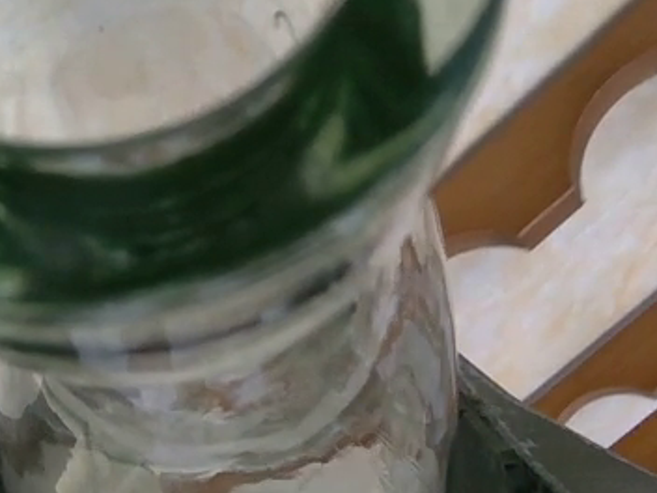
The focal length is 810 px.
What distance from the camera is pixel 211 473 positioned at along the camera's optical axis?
0.329 ft

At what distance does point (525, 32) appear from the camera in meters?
0.282

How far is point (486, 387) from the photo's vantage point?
0.389 ft

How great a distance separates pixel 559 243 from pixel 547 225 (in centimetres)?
9.8

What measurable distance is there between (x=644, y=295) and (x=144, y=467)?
16.07 inches

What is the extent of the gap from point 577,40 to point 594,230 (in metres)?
0.120

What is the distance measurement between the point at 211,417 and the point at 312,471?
0.59 inches

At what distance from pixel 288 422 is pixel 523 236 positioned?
0.663ft

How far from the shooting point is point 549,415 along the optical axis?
467 mm

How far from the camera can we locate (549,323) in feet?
1.407

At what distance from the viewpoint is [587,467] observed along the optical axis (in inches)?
3.56

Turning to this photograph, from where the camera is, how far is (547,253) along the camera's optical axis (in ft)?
1.254

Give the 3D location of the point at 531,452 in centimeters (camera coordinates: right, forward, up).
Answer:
(2.3, 9.4, -2.4)

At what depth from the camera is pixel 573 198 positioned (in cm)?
28.7

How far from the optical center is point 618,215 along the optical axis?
39.1 cm

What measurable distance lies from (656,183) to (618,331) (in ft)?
0.360

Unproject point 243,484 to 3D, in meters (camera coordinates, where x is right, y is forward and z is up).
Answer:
(-0.011, 0.101, -0.030)

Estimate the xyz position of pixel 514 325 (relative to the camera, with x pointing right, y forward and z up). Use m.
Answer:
(0.092, 0.413, -0.040)
